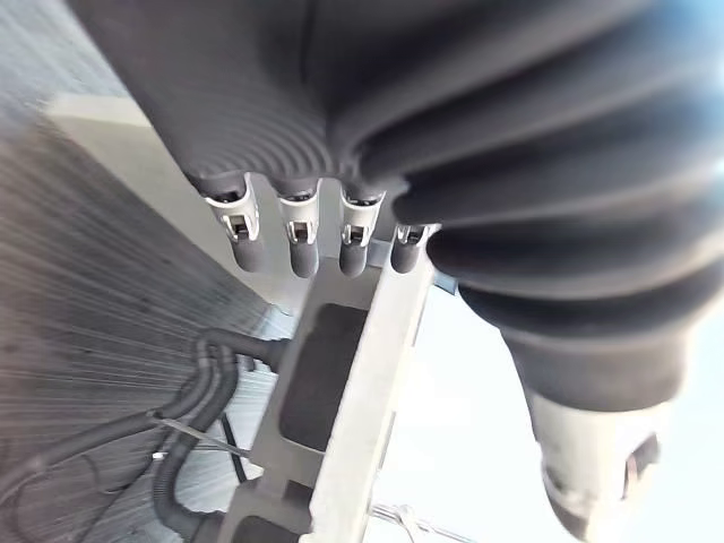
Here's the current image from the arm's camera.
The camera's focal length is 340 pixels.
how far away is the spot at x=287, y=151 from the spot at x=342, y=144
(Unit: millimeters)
That's roughly 13 mm.

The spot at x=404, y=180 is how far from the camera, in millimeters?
I'd estimate 71 mm.

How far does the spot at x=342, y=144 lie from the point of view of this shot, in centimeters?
6.8 cm, roughly.

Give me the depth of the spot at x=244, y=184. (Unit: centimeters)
11.1 cm.

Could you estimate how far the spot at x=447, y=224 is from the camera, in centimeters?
Somewhere near 7.3 cm.

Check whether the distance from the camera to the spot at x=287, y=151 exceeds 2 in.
yes

